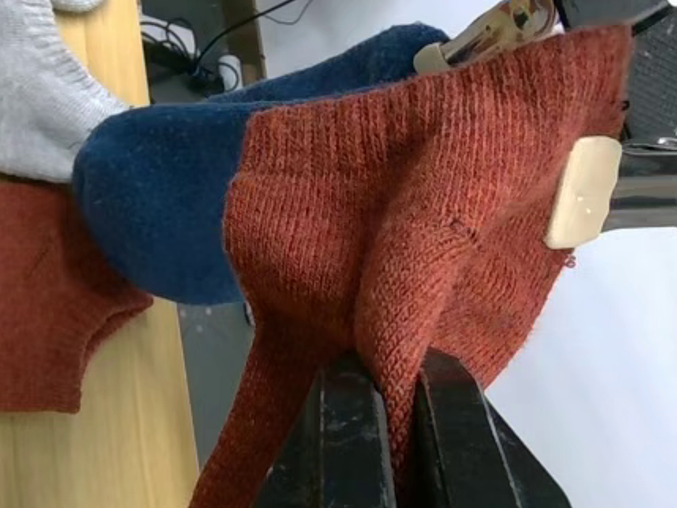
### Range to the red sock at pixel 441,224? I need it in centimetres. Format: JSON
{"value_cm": 9.0}

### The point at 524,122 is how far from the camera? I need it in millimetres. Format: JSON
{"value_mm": 97}

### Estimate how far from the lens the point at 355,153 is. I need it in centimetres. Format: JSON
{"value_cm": 10.6}

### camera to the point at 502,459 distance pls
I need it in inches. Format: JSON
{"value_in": 2.6}

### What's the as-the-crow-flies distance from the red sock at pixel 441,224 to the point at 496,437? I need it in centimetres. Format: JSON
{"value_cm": 3.3}

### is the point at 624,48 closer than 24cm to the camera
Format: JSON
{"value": true}

